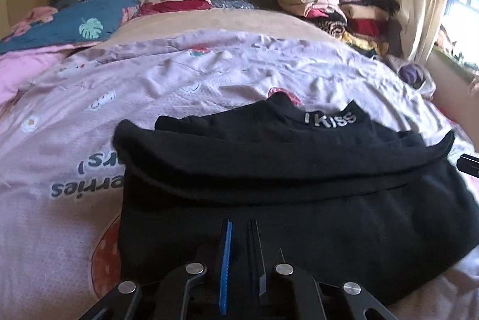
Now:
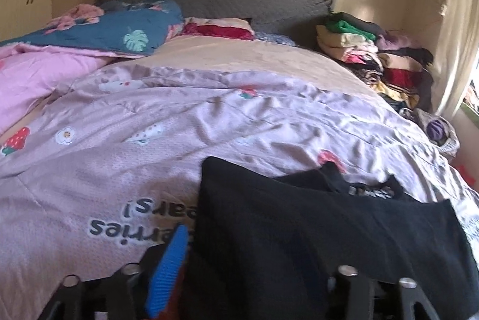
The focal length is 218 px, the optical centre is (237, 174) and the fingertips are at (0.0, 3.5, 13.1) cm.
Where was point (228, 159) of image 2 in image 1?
[174, 106]
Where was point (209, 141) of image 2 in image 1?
[158, 96]
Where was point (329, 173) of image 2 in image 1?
[279, 101]
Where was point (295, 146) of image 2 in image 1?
[245, 86]
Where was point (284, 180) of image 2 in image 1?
[228, 113]
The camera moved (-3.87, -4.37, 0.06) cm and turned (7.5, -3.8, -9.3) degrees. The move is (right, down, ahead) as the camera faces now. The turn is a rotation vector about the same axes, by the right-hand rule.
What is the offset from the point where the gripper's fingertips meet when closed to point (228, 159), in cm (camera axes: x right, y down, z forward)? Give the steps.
In image 1: (174, 106)
Lens distortion: too large to triangulate
Estimated depth ≈ 28.0 cm
Right of the camera ≈ -1.3 cm
Down from the camera ≈ -2.0 cm
Offset = (right, down, depth) − fingertips = (-1.3, -2.0, 28.0) − (0.0, 3.5, 13.1) = (-1.3, -5.5, 14.9) cm
Between the fingers? no
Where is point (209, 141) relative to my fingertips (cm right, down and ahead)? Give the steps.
In image 1: (158, 96)
Lens distortion: too large to triangulate
Estimated depth ≈ 30.5 cm
Right of the camera = (x − centre x) × depth ÷ focal length = (209 − 237) × 30.5 ÷ 218 = -3.9 cm
Down from the camera = (y − centre y) × depth ÷ focal length = (141 − 174) × 30.5 ÷ 218 = -4.6 cm
Offset = (right, down, depth) − fingertips = (-3.9, -4.6, 30.5) − (0.0, 3.5, 13.1) = (-3.9, -8.1, 17.4) cm
Between the fingers? no
